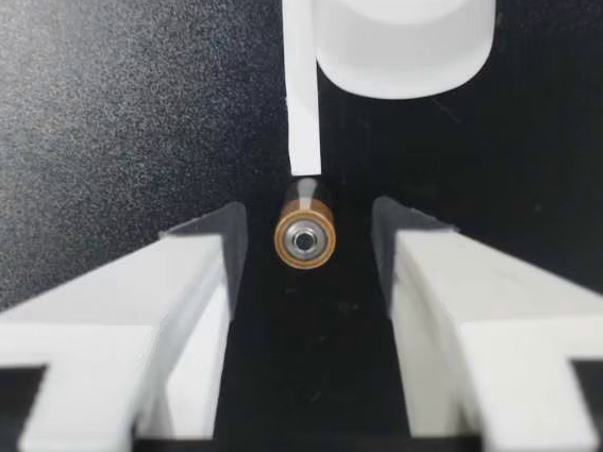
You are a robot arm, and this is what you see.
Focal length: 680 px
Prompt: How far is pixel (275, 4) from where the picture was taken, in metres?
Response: Roughly 0.187 metres.

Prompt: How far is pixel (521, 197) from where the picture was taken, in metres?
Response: Roughly 0.196 metres.

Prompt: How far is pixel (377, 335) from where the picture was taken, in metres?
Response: Roughly 0.207 metres.

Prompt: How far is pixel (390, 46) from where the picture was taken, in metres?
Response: Roughly 0.171 metres.

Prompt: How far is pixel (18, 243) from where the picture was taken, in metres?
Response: Roughly 0.202 metres.

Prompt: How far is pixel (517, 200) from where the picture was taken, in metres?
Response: Roughly 0.196 metres.

